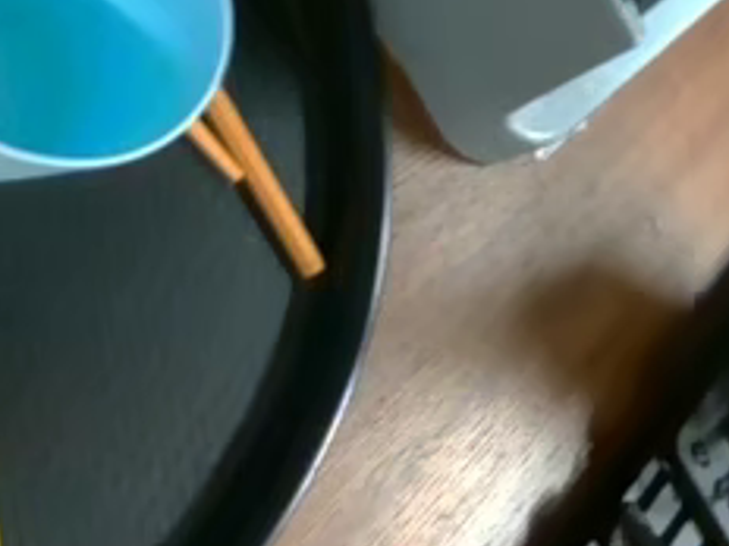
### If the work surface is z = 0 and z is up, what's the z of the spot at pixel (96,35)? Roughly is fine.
2 centimeters.

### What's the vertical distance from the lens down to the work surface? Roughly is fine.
31 centimeters.

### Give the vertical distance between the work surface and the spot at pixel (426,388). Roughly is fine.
0 centimeters.

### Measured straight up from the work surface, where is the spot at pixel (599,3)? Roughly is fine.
9 centimeters.

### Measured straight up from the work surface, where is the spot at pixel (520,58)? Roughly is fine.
5 centimeters.

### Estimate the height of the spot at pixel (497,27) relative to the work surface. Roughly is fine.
5 centimeters.

